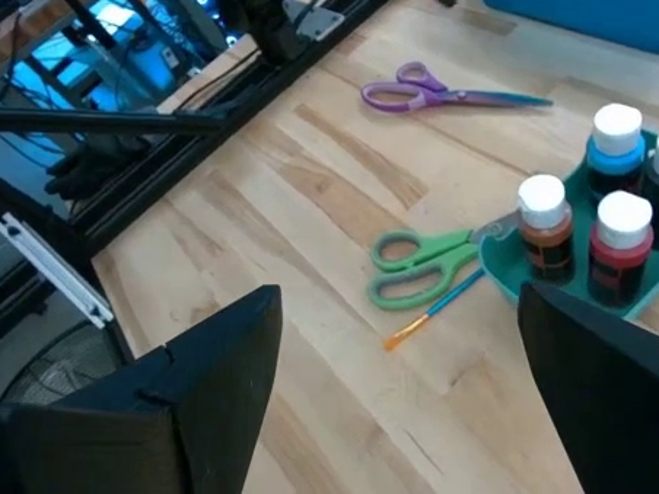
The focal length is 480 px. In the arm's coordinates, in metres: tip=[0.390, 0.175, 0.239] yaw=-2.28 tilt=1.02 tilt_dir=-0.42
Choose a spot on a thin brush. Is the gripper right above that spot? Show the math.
Thin brush: at (430, 309)
Going straight down, the gripper lands at: (548, 461)
Error right in the image ~ -0.067 m
Error up in the image ~ 0.114 m
Image right, in the arm's axes = (cos(yaw), sin(yaw)) = (cos(-2.28), sin(-2.28)) = (-0.651, -0.759)
Image up, in the arm's axes = (-sin(yaw), cos(yaw)) = (0.759, -0.651)
Move = error right * image right + error up * image up = -0.067 * (-0.651, -0.759) + 0.114 * (0.759, -0.651) = (0.130, -0.023) m
New position = tip + move = (0.390, 0.175) + (0.130, -0.023) = (0.520, 0.152) m
Distance to move = sqrt(0.130**2 + (-0.023)**2) = 0.132 m
Lined up (within 0.02 m)? 0.132 >= 0.02, so no
